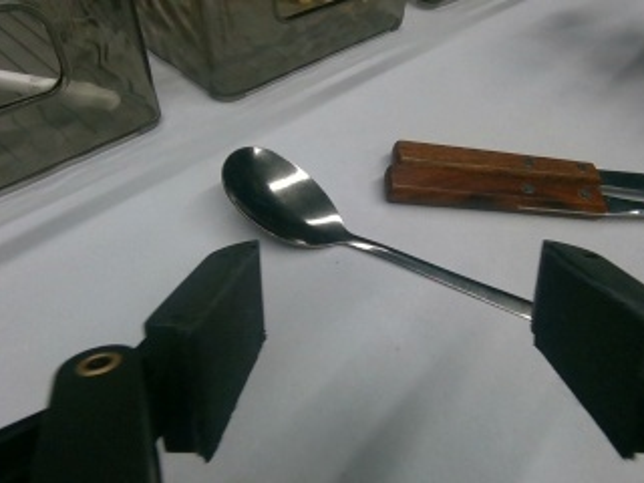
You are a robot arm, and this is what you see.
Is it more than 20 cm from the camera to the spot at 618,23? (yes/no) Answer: yes
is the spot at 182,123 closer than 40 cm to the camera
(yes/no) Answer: yes
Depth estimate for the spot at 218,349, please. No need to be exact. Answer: 8 cm
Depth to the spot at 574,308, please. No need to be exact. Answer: 8 cm
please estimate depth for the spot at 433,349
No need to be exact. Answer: 15 cm
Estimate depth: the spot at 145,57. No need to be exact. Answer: 19 cm
